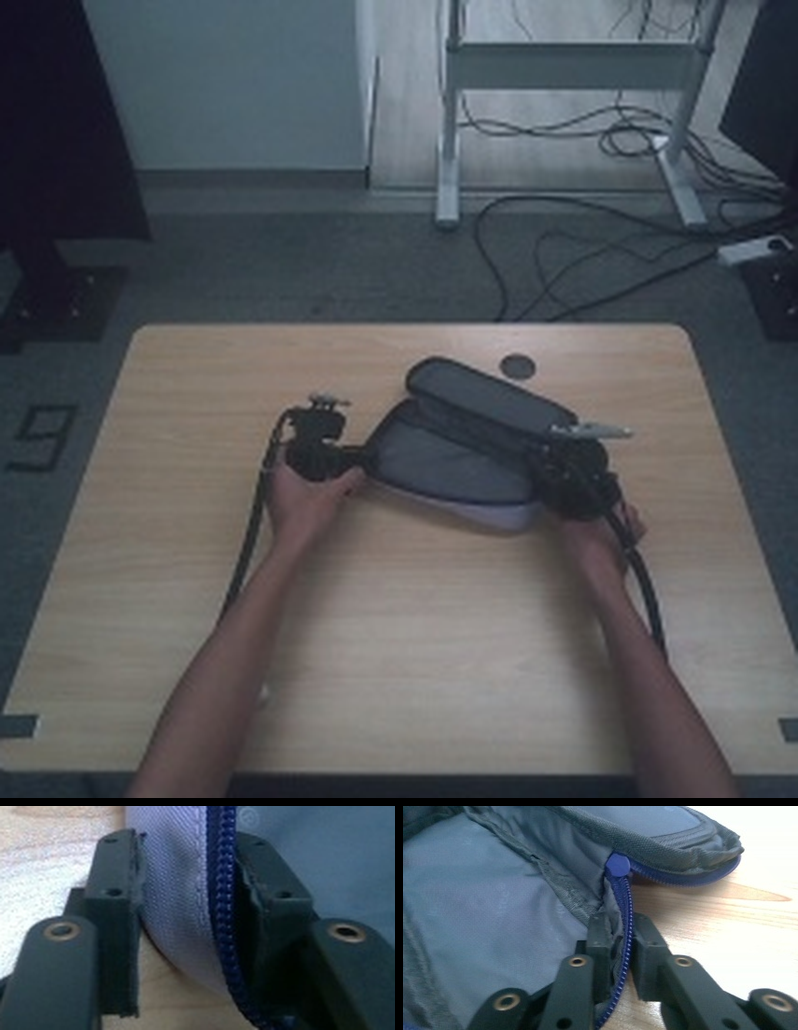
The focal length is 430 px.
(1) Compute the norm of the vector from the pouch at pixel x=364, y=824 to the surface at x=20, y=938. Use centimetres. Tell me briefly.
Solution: Around 10.5 centimeters, point to point.
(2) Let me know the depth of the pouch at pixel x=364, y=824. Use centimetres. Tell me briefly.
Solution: Estimated at 13.4 centimeters.
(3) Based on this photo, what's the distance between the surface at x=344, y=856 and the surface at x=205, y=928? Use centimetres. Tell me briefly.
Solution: I'd say 6.4 centimeters.
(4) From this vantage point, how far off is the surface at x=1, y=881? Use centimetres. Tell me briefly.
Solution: It's 9.7 centimeters away.
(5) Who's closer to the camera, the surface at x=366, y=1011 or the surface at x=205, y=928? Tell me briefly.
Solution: The surface at x=366, y=1011 is in front.
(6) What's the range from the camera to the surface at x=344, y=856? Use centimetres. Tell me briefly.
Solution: It's roughly 12.6 centimeters from the lens.
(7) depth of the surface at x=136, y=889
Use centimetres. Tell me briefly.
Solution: Around 8.0 centimeters.
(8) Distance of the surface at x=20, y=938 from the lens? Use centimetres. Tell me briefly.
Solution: I'd say 9.6 centimeters.
